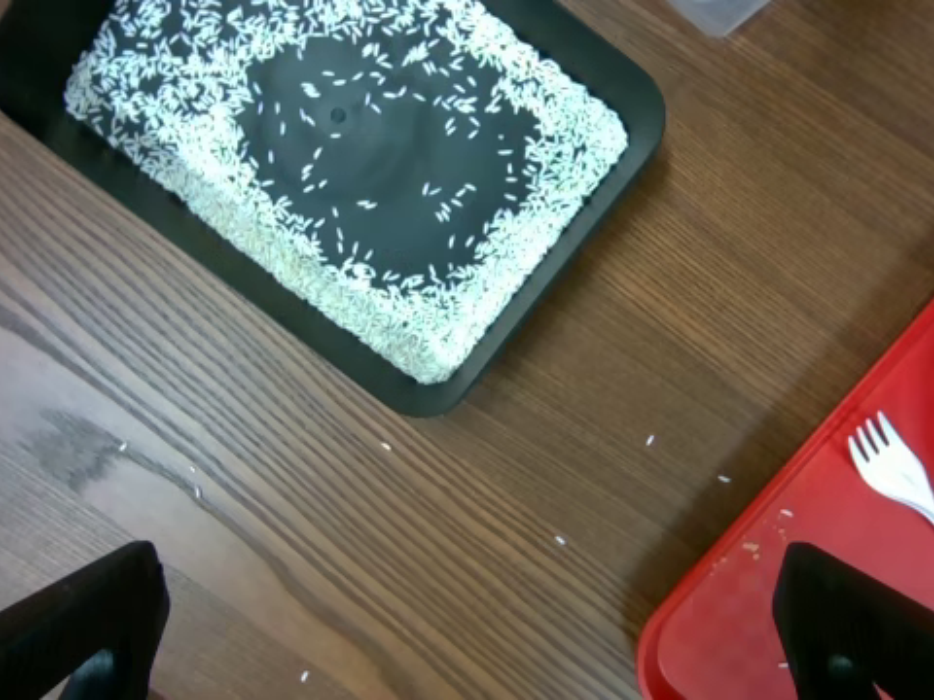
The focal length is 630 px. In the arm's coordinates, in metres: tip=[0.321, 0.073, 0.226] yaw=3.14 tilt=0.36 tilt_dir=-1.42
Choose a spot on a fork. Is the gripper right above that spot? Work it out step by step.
Fork: pixel (888, 463)
Spot straight below the gripper: (500, 368)
Offset right in the picture ~ 0.197 m
Offset up in the picture ~ -0.046 m
Picture right, in the arm's axes = (cos(yaw), sin(yaw)) = (cos(3.14), sin(3.14)) = (-1.000, 0.002)
Picture up, in the arm's axes = (-sin(yaw), cos(yaw)) = (-0.002, -1.000)
Move = offset right * picture right + offset up * picture up = 0.197 * (-1.000, 0.002) + (-0.046) * (-0.002, -1.000) = (-0.197, 0.046) m
Goal = tip + move = (0.321, 0.073) + (-0.197, 0.046) = (0.124, 0.119) m
Distance to move = sqrt((-0.197)**2 + 0.046**2) = 0.202 m
Lined up (within 0.02 m)? 0.202 >= 0.02, so no
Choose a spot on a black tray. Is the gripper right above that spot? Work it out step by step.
Black tray: pixel (43, 32)
Spot straight below the gripper: (500, 368)
Offset right in the picture ~ -0.220 m
Offset up in the picture ~ 0.163 m
Picture right, in the arm's axes = (cos(yaw), sin(yaw)) = (cos(3.14), sin(3.14)) = (-1.000, 0.002)
Picture up, in the arm's axes = (-sin(yaw), cos(yaw)) = (-0.002, -1.000)
Move = offset right * picture right + offset up * picture up = -0.220 * (-1.000, 0.002) + 0.163 * (-0.002, -1.000) = (0.220, -0.163) m
Goal = tip + move = (0.321, 0.073) + (0.220, -0.163) = (0.541, -0.090) m
Distance to move = sqrt(0.220**2 + (-0.163)**2) = 0.274 m
Lined up (within 0.02 m)? 0.274 >= 0.02, so no
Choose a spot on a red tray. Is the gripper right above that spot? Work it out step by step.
Red tray: pixel (711, 648)
Spot straight below the gripper: (500, 368)
Offset right in the picture ~ 0.116 m
Offset up in the picture ~ -0.153 m
Picture right, in the arm's axes = (cos(yaw), sin(yaw)) = (cos(3.14), sin(3.14)) = (-1.000, 0.002)
Picture up, in the arm's axes = (-sin(yaw), cos(yaw)) = (-0.002, -1.000)
Move = offset right * picture right + offset up * picture up = 0.116 * (-1.000, 0.002) + (-0.153) * (-0.002, -1.000) = (-0.116, 0.153) m
Goal = tip + move = (0.321, 0.073) + (-0.116, 0.153) = (0.205, 0.226) m
Distance to move = sqrt((-0.116)**2 + 0.153**2) = 0.192 m
Lined up (within 0.02 m)? 0.192 >= 0.02, so no
